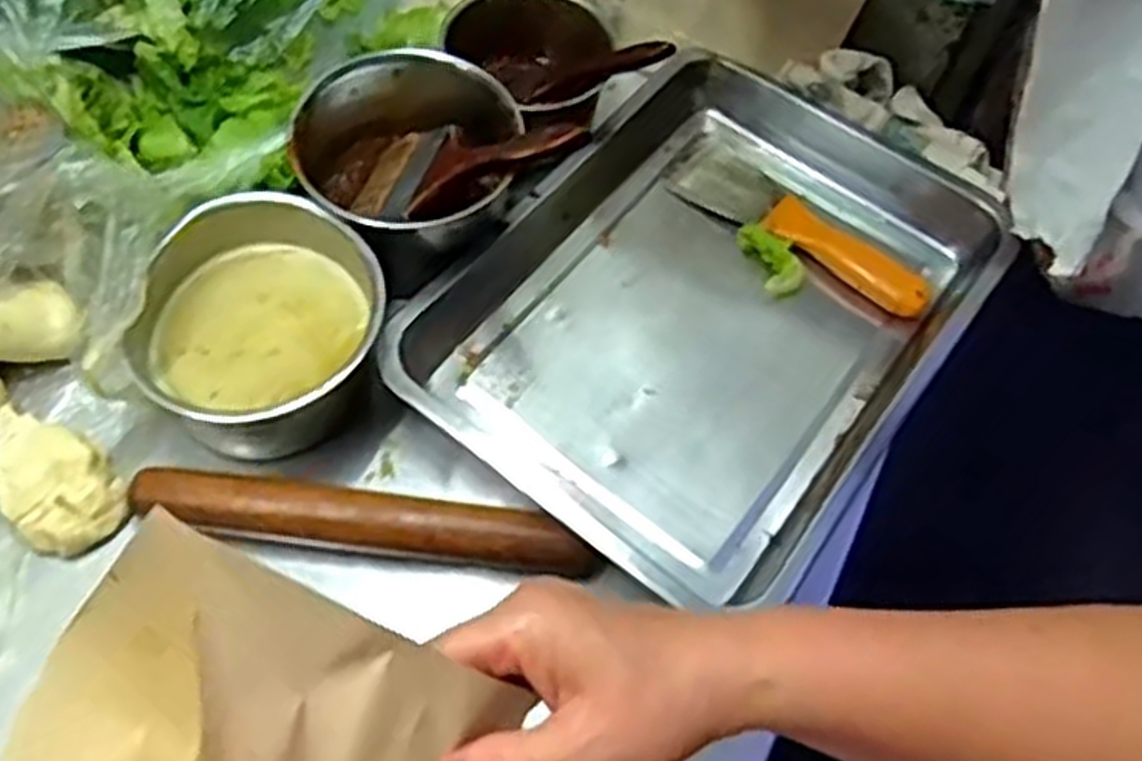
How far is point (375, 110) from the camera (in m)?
0.692
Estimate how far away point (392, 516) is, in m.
0.597
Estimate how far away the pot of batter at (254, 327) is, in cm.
66.6
